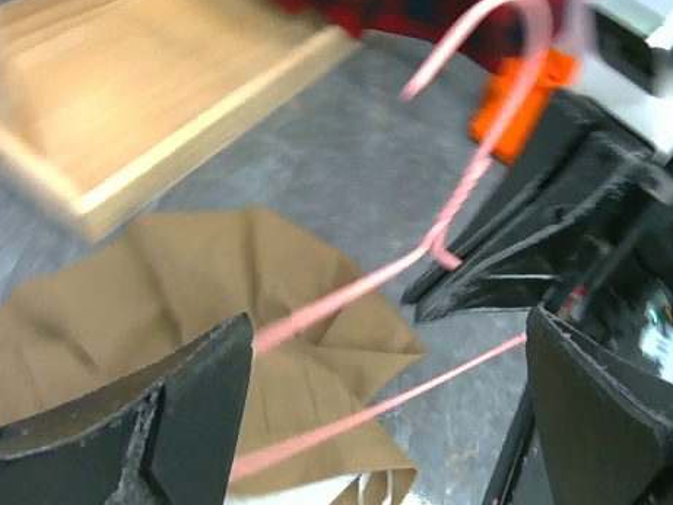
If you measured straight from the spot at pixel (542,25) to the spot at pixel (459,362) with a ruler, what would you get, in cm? 35.7 cm.
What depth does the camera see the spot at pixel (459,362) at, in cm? 54.7 cm.
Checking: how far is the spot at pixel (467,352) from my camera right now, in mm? 555 mm.
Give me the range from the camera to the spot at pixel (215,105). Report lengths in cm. 57.8 cm.
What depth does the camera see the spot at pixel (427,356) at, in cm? 54.3 cm.
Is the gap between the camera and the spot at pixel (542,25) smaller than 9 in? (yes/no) No.
